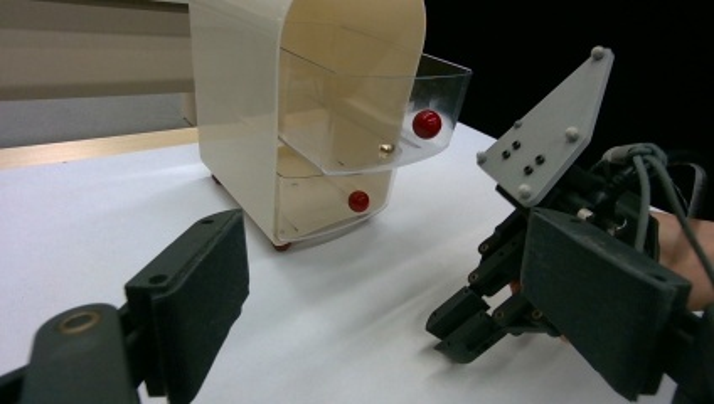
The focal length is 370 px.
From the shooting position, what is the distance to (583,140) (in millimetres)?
167

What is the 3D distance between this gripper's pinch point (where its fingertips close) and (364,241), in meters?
0.231

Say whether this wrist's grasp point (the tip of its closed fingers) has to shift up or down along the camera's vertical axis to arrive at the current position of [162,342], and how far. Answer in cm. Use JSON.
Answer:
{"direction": "down", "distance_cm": 1.7}

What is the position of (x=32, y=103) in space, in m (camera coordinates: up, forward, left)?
(0.247, 0.908, 0.812)

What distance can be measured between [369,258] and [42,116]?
3.437 ft

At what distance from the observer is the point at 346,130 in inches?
8.33

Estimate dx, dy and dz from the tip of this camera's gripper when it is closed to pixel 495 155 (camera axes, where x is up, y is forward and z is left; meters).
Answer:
(0.033, 0.090, -0.068)

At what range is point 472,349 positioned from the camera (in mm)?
222

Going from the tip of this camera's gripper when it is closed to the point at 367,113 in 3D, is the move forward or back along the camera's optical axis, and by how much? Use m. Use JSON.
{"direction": "forward", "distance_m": 0.095}

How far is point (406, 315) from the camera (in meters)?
0.275

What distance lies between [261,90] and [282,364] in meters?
0.176

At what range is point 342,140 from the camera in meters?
0.215

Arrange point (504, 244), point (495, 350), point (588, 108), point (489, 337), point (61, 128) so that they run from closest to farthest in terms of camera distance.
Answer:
point (588, 108), point (489, 337), point (504, 244), point (495, 350), point (61, 128)

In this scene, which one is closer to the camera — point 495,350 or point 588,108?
point 588,108

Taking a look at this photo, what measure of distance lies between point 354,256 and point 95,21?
3.184 feet

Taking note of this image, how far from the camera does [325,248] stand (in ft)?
1.069

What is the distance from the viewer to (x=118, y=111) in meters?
1.003

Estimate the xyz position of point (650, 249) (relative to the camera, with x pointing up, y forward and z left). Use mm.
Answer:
(-23, 176, -143)

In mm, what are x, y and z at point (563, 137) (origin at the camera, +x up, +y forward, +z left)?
(32, 176, -100)

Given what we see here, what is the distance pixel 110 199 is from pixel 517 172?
342mm

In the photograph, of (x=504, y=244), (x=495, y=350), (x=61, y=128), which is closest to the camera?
(x=504, y=244)

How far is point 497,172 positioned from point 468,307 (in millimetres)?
94

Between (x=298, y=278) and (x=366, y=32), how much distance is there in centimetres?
21.1

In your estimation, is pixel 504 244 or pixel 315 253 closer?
pixel 504 244

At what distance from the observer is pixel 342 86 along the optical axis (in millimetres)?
195

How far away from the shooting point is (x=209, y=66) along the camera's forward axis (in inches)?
11.87

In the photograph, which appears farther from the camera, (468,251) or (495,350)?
(468,251)
